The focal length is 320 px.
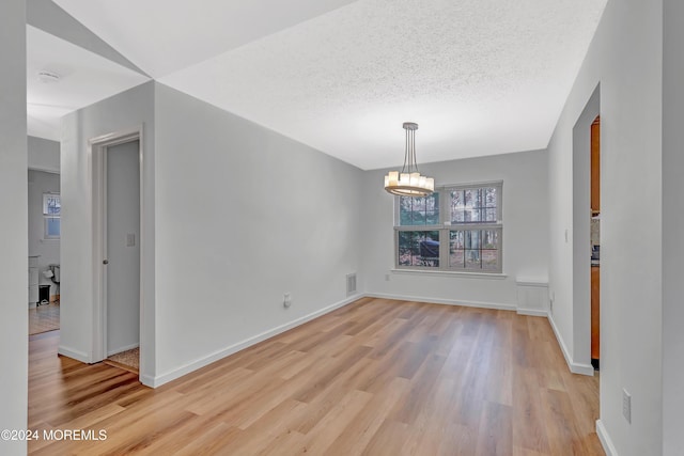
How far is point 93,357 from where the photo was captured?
3123mm

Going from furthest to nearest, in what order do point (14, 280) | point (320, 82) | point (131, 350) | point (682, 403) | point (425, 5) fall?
point (131, 350)
point (320, 82)
point (425, 5)
point (14, 280)
point (682, 403)

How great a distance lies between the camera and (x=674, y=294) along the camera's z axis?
1169mm

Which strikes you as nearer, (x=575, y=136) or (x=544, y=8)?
(x=544, y=8)

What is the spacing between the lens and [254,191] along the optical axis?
3.72 meters

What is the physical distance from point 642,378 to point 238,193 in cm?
336

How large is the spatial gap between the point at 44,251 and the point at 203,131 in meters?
5.39

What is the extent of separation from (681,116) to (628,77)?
20.7 inches

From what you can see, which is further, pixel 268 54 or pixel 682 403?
pixel 268 54

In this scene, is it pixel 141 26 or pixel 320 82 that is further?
pixel 320 82

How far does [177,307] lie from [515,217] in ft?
16.2

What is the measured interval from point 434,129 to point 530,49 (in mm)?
1728

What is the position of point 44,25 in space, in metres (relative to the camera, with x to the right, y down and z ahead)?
(-1.85, -1.26, 2.01)

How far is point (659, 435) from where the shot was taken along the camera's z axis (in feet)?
3.87

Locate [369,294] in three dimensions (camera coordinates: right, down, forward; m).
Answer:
(0.54, 1.30, 6.37)

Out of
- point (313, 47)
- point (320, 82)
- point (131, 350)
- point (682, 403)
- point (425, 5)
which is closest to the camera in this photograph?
point (682, 403)

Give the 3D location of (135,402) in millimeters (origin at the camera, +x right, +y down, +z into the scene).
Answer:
(-1545, 1302, 2416)

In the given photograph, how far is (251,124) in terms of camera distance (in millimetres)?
3689

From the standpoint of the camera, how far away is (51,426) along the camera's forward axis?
6.95 feet

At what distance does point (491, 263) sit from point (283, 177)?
373 cm

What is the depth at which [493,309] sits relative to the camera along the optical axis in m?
5.27

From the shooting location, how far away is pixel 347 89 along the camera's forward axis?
2.91 metres

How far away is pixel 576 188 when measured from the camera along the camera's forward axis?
2.88m
